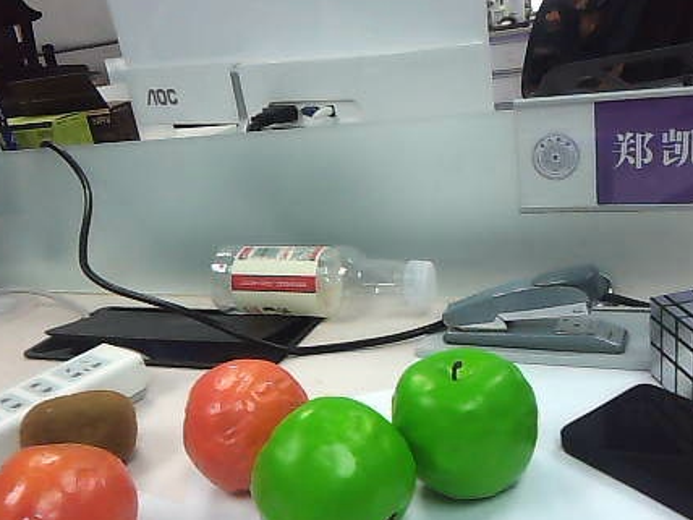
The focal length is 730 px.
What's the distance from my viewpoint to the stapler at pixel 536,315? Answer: The camera sees the stapler at pixel 536,315 at a depth of 0.536 m.
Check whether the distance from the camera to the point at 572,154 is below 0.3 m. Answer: no
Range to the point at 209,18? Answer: From the viewpoint of this photo, the point at 209,18 is 0.882 m away.
